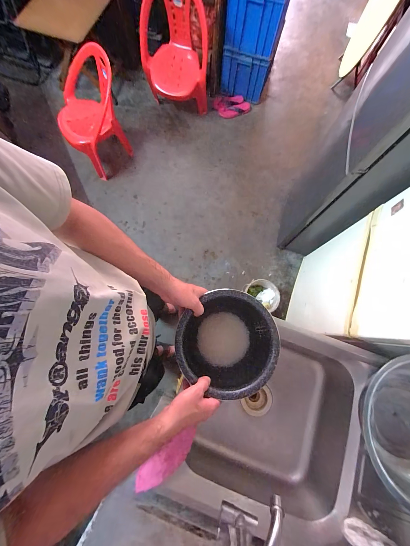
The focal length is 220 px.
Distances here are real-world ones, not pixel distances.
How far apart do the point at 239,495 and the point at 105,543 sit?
12.60 inches

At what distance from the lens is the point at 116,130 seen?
59.92 inches

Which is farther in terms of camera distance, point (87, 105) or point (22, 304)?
point (87, 105)

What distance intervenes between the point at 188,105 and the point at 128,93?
54.1cm

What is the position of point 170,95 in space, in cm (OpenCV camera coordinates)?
(-25.9, -133.3, 163.0)

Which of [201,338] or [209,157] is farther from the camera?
[209,157]

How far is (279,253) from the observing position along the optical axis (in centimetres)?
155.9

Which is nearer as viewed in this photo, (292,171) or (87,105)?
(87,105)

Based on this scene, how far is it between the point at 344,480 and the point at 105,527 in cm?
59.9

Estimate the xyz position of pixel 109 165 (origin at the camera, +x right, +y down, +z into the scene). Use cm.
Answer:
(-75.0, -85.2, 171.4)

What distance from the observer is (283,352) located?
0.78 m

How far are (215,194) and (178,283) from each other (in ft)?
4.53

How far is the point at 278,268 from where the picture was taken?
154.3cm

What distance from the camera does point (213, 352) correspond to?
0.59 m

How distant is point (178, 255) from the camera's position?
1.53 meters

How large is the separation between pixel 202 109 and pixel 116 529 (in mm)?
2332

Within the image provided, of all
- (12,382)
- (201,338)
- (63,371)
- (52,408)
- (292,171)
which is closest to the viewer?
(12,382)

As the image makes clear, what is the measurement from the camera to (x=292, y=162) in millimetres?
1792

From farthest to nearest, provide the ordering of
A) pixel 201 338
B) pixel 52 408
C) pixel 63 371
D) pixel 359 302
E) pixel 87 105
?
pixel 87 105
pixel 359 302
pixel 201 338
pixel 63 371
pixel 52 408

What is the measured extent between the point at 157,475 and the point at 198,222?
1379 millimetres

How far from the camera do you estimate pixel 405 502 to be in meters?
0.47

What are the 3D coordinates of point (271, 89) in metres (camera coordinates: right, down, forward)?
(0.615, -1.694, 2.008)

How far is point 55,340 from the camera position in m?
0.23
